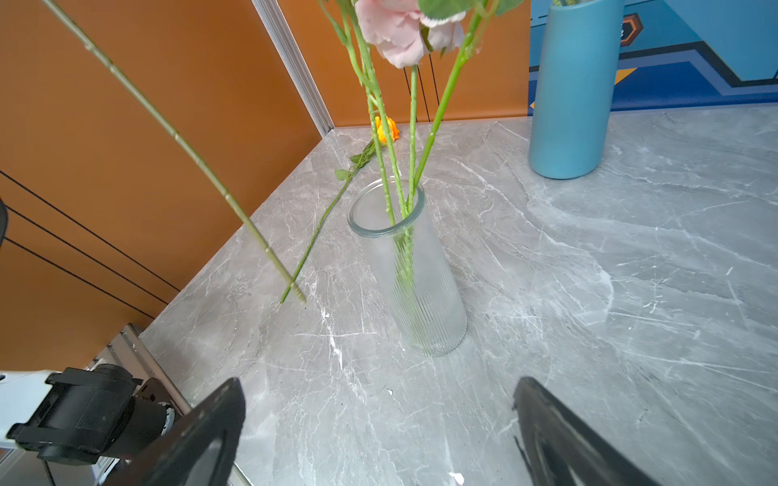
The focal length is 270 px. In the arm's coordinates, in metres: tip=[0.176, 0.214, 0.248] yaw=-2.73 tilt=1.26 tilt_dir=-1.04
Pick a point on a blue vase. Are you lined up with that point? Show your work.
Blue vase: at (582, 39)
Spot straight below the gripper: (469, 470)
Offset right in the image ≈ 0.228 m
Offset up in the image ≈ 0.333 m
Image right, in the arm's axes = (cos(yaw), sin(yaw)) = (cos(-2.73), sin(-2.73)) = (-0.916, -0.400)
Image up, in the arm's axes = (-sin(yaw), cos(yaw)) = (0.400, -0.916)
Move = offset right × image right + offset up × image up = 0.228 × (-0.916, -0.400) + 0.333 × (0.400, -0.916) = (-0.076, -0.396) m
Goal = tip + move = (0.176, 0.214) + (-0.076, -0.396) = (0.100, -0.182) m
Distance to move = √((-0.076)² + (-0.396)²) = 0.403 m
Lined up (within 0.02 m)? 0.403 ≥ 0.02, so no
